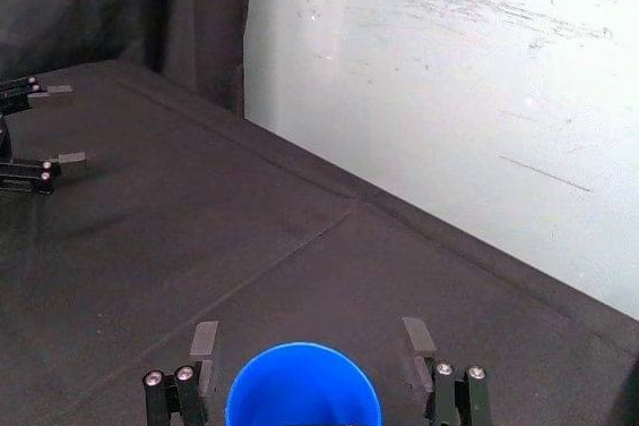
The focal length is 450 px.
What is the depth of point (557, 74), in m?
0.54
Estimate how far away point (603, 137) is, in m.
0.53
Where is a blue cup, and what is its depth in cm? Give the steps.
Position in the image: (298, 383)
Opposite edges: (230, 393), (370, 383)
Size in pixels = sqrt((370 - 230)**2 + (393 - 383)**2) = 140 px
True size ~ 6.4 cm
Distance from the camera = focal length * true size / size in pixels = 450 * 6.4 / 140 = 20.6 cm
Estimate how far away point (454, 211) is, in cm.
72.5
